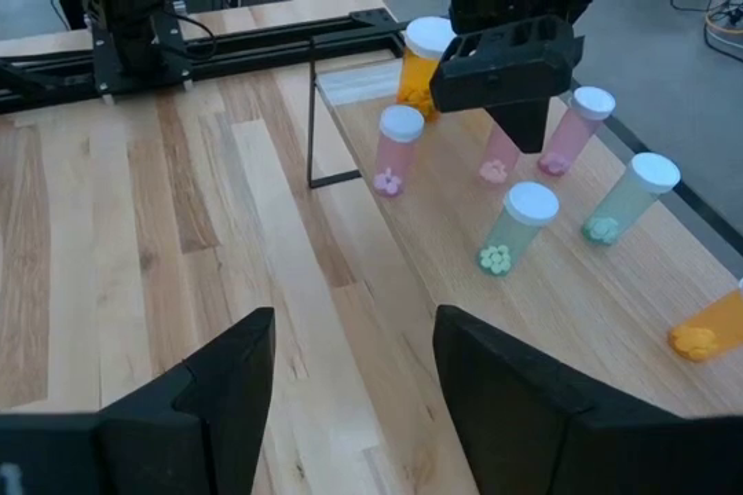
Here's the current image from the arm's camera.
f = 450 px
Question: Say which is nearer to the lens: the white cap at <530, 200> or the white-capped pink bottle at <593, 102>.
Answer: the white cap

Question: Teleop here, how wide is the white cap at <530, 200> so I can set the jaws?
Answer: My estimate is 2.7cm.

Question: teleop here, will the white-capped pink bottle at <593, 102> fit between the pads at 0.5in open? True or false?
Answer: false

